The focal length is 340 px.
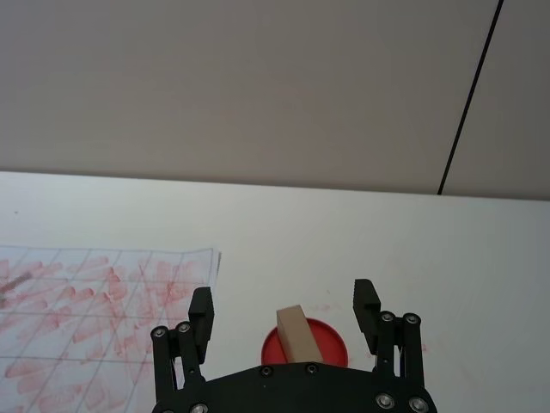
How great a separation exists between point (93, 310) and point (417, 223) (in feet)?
1.110

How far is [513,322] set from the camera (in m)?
0.287

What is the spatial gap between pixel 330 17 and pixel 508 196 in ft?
0.975

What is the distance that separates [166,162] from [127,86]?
9.9cm

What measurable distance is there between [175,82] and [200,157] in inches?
3.72

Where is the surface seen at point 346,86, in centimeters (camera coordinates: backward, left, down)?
(-35.0, -7.5, -12.5)

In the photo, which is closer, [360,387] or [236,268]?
[360,387]

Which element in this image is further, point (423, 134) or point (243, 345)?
point (423, 134)

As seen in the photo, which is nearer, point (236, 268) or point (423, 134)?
point (236, 268)

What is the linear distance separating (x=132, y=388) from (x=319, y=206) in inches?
10.11

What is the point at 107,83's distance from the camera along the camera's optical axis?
0.380 meters

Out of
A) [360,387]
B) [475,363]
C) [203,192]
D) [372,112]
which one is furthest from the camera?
[203,192]

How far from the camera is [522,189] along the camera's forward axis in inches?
15.66

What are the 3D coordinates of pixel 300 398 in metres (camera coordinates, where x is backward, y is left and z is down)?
(-0.100, -0.008, 0.057)

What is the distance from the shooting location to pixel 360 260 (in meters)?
0.341

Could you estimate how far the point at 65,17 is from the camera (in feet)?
1.123

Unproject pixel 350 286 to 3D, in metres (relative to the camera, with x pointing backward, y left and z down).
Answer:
(-0.319, -0.072, 0.075)

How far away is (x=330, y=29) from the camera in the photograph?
32.0cm

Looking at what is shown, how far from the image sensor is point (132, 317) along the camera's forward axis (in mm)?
295

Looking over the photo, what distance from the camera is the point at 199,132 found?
40.3 cm

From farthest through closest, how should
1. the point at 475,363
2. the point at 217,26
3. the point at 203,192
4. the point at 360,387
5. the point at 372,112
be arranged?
the point at 203,192
the point at 372,112
the point at 217,26
the point at 475,363
the point at 360,387

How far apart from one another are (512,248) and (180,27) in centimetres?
40.6

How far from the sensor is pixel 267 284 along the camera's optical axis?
322mm
